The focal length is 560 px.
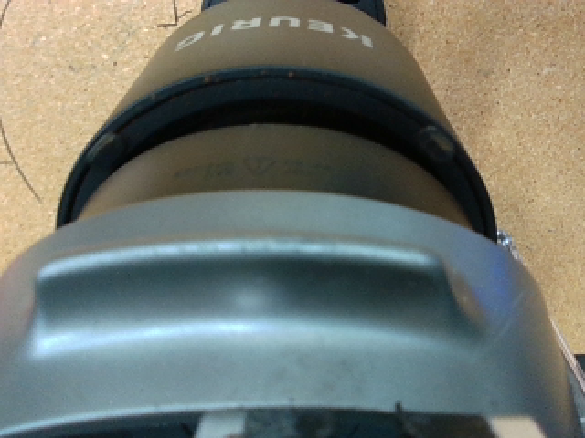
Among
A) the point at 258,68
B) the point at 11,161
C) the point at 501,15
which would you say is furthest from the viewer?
the point at 11,161

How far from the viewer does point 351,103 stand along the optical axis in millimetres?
131

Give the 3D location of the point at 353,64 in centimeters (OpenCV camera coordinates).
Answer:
(1.3, -3.7, 13.5)

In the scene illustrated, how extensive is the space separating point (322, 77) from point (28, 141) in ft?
1.230

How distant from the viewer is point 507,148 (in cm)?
43.7

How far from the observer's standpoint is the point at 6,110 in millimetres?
419

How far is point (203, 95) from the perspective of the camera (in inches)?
5.10

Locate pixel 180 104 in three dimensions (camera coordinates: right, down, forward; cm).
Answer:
(-2.8, -2.6, 13.1)

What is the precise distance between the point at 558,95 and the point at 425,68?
102 mm

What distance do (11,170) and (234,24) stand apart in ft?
1.179

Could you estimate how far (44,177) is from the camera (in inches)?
17.71

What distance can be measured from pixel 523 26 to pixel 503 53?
21 millimetres

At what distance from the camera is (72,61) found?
15.73 inches

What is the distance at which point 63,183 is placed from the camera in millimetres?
453

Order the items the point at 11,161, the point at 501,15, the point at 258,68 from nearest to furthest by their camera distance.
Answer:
the point at 258,68 < the point at 501,15 < the point at 11,161

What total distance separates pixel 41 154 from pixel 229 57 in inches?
14.07

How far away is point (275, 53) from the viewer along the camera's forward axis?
0.436 ft

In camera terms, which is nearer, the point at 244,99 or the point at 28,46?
the point at 244,99

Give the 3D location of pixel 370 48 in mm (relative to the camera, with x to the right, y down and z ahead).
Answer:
(19, -46, 153)

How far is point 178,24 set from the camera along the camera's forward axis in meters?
0.386

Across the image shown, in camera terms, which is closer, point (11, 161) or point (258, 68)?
point (258, 68)

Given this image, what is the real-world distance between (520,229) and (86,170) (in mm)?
416

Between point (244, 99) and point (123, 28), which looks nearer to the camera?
point (244, 99)
